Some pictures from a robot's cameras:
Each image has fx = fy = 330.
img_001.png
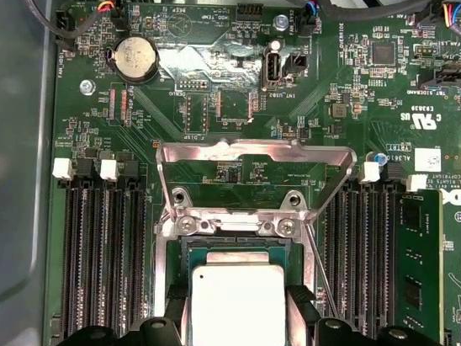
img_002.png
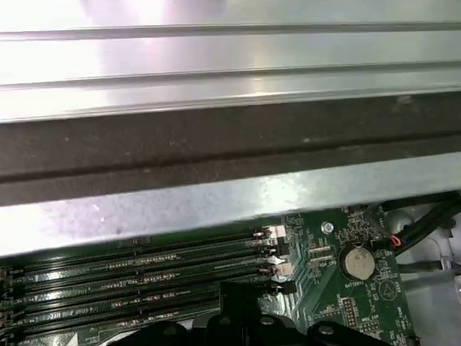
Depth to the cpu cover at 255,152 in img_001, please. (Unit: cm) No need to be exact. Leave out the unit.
16
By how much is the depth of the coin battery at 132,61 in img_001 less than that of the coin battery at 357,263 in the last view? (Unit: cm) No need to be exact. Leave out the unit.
4
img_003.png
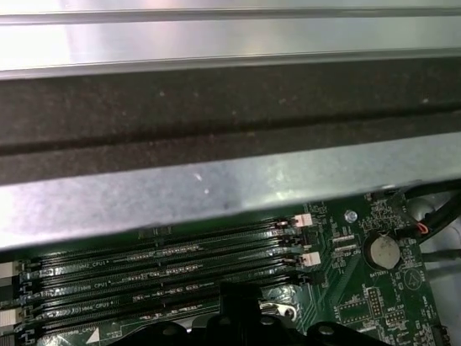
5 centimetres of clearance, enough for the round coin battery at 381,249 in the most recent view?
Yep
